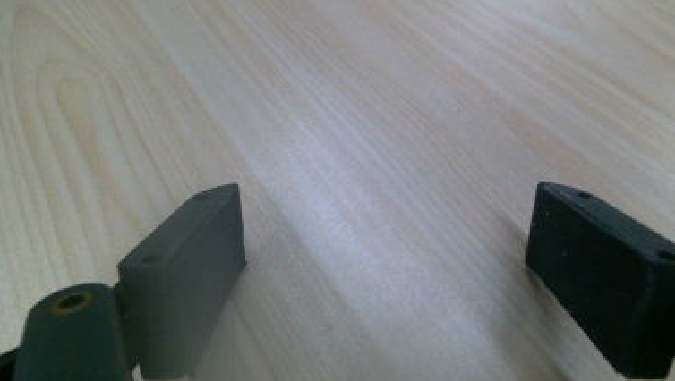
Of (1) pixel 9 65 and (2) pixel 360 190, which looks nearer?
(2) pixel 360 190

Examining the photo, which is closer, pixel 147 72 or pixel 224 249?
pixel 224 249

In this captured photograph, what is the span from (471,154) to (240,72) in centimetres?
8.5

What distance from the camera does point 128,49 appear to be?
14.8 cm

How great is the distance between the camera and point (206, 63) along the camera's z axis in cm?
14.3

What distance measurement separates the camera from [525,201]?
0.370 feet

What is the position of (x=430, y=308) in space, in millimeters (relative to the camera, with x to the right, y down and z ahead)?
(24, 30, 100)

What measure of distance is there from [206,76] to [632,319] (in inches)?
5.45

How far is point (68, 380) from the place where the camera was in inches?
1.89

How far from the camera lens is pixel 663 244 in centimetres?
6.2

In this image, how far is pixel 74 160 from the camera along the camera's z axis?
0.409 ft

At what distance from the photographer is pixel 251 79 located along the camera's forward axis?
139mm

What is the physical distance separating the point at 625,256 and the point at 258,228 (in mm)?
86

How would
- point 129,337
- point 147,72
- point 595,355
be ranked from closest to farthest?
1. point 129,337
2. point 595,355
3. point 147,72

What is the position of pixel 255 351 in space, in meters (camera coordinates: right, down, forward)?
(-0.020, 0.040, 0.096)

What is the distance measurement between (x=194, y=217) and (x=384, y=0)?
0.125 meters

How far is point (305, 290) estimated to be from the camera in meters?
0.103

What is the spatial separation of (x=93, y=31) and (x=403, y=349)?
16.1 centimetres

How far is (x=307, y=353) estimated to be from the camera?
3.77 inches

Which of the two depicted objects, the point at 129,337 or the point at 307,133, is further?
the point at 307,133

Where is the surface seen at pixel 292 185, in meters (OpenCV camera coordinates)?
(-0.013, -0.002, 0.118)

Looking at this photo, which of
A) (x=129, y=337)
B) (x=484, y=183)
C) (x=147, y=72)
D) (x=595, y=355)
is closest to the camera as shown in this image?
(x=129, y=337)

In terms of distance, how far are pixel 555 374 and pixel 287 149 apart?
0.312ft
